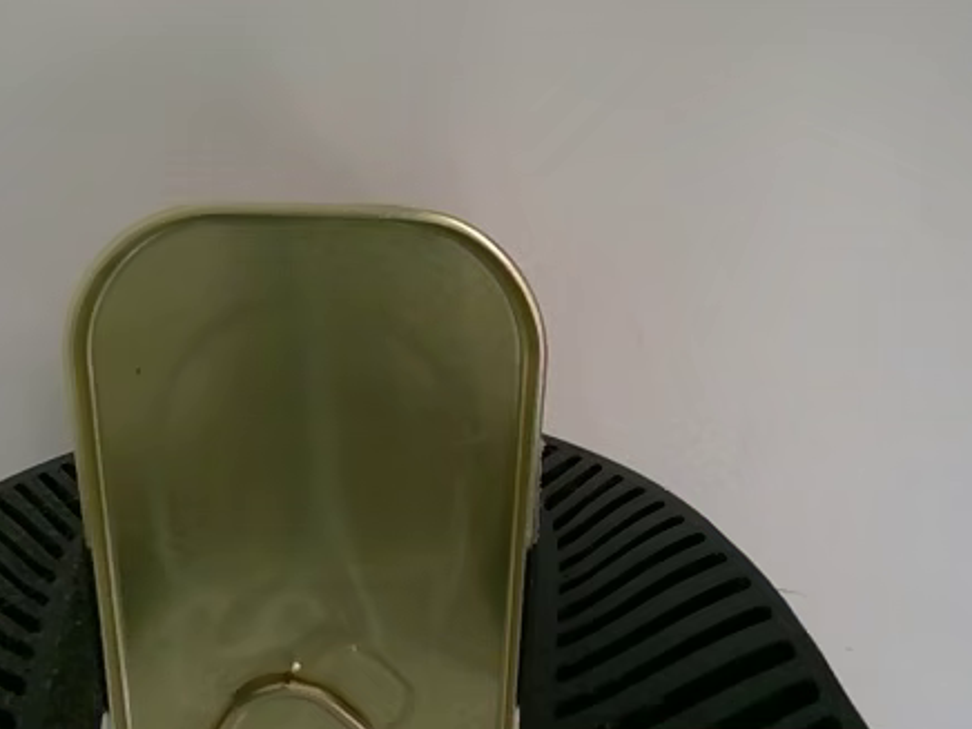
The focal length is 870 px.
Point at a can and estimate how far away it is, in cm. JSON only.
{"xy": [313, 545], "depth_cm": 10.8}
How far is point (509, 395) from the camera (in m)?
0.103
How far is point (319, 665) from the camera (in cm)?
11.1
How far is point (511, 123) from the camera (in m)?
0.178
